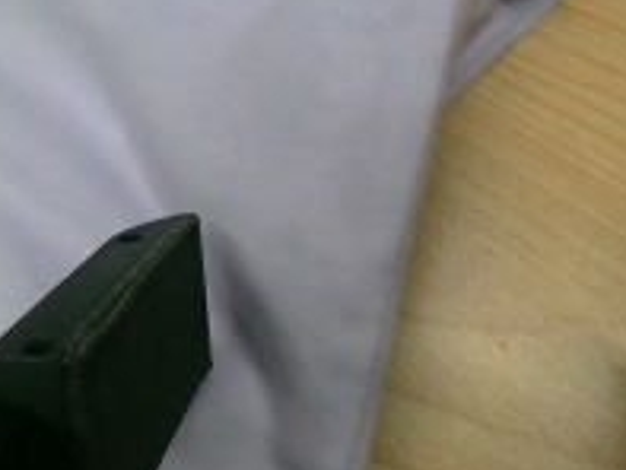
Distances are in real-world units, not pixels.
line length the spot at pixel 214,325 to the spot at pixel 408,198:
4.0 centimeters
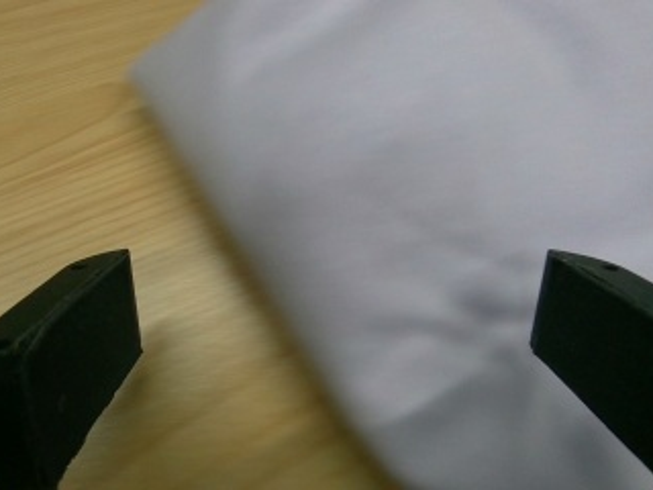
line length the cloth at 470,154 to the spot at pixel 643,309:
8.0 centimeters
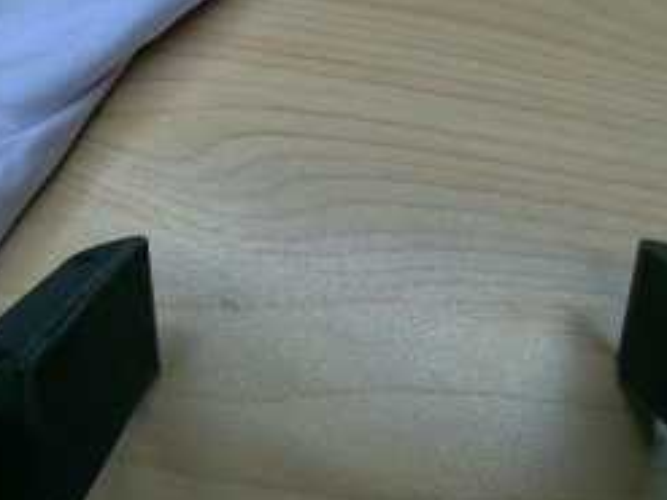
line length the spot at pixel 117,282 to the spot at pixel 95,125:
5.9 centimeters
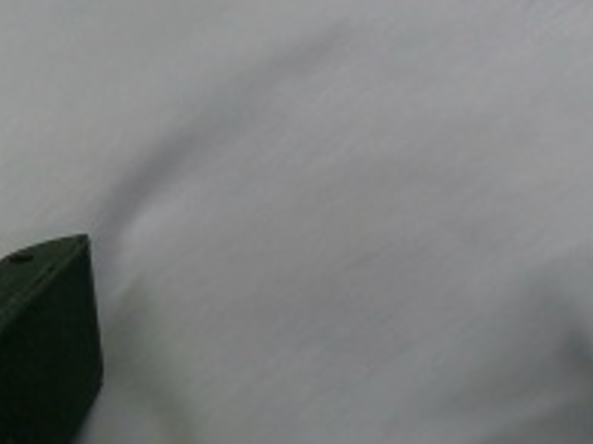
line length the spot at pixel 165,260 to the cloth at 360,132:
4.5 centimeters
